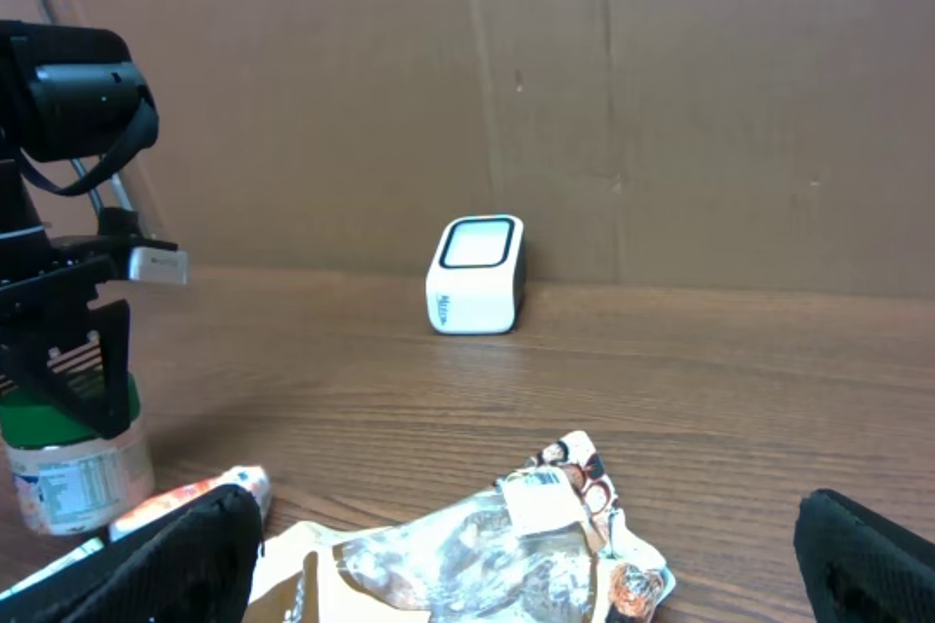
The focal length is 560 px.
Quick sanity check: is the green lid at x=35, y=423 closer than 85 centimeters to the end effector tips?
Yes.
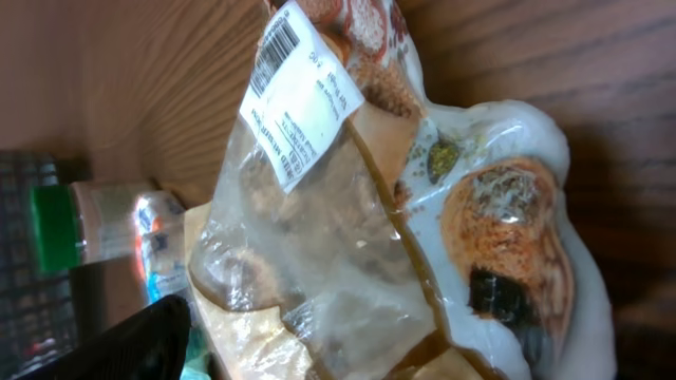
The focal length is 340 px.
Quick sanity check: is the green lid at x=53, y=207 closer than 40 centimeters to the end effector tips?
Yes.
